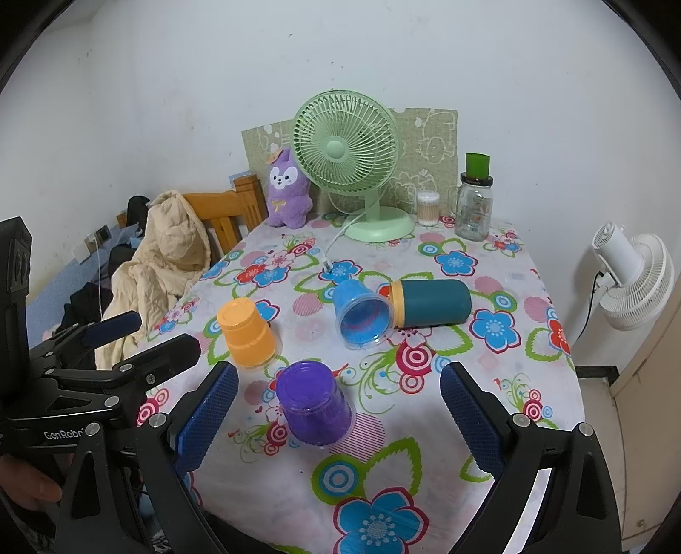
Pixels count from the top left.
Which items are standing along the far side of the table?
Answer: Purple plush toy, fan, white container, glass jar
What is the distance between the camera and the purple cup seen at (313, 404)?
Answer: about 19.7 cm
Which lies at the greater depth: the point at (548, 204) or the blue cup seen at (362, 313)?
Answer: the point at (548, 204)
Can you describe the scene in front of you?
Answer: I see a table covered with a colourful floral cloth, with several cups on it, some of them lying on their sides. Towards the back are a green fan, a purple plush toy and a glass jar. My gripper's two fingers reach in from the near side, and a wooden chair with a cream-coloured garment or blanket stands to the left.
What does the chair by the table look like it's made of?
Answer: Wood
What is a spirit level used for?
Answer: It is used to check whether a surface is perfectly horizontal or vertical.
